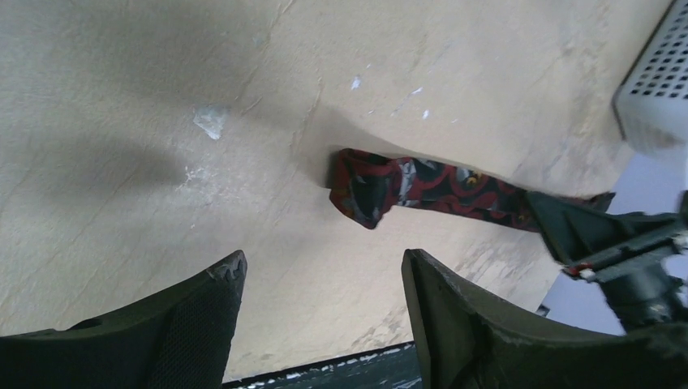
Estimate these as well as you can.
Input: Now determine: the surface at <522, 211> or the counter at <122, 97>, which is farther from the camera?
Output: The surface at <522, 211>.
Input: How far off is the surface at <402, 297> from whoever took this picture?
Output: 0.352 m.
Input: How far would I have to move to get from the surface at <178, 96> to the counter at <122, 97> in a straight line?
Output: 0.021 m.
Input: dist the surface at <429, 370> to the surface at <641, 54>?
Output: 0.551 m.
